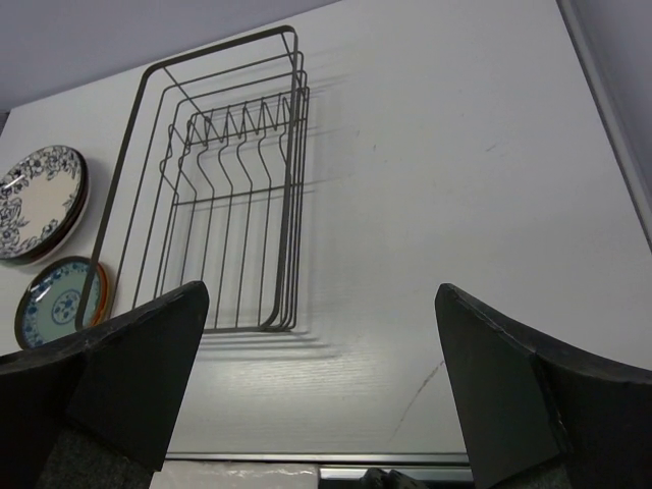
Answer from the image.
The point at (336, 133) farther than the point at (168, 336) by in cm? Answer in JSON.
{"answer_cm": 45.6}
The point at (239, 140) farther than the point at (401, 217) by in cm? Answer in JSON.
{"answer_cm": 14.0}
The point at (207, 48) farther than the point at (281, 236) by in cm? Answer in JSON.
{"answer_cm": 18.9}
